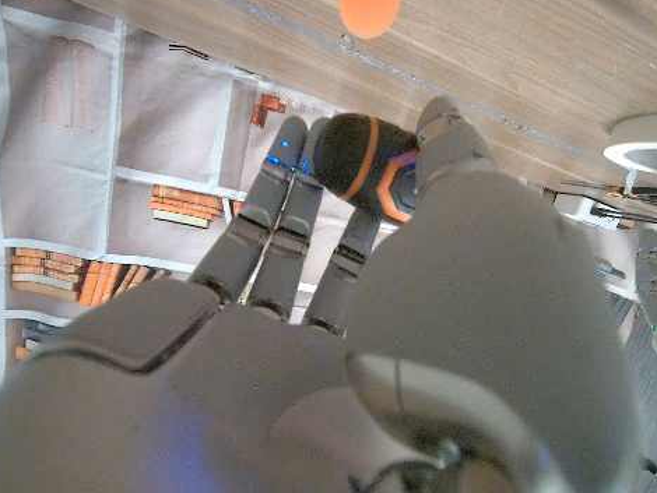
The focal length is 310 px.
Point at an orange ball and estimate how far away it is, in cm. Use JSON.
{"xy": [376, 10], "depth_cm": 20.6}
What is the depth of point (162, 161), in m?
0.578
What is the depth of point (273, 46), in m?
0.410
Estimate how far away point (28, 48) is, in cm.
50.0
